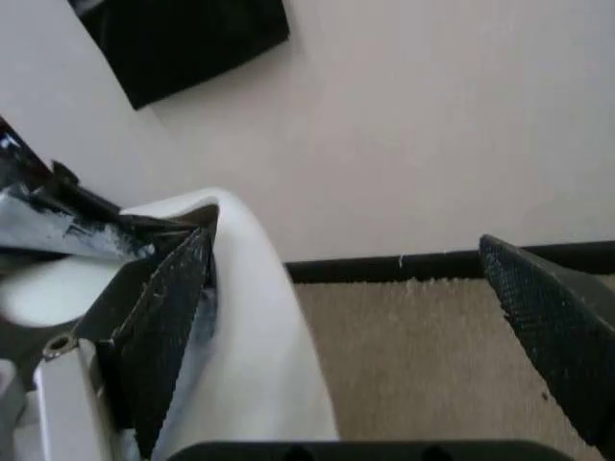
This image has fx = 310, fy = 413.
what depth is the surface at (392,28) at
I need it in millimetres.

360 millimetres

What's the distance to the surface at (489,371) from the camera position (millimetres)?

476 millimetres

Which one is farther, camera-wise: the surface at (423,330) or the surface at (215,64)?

the surface at (423,330)

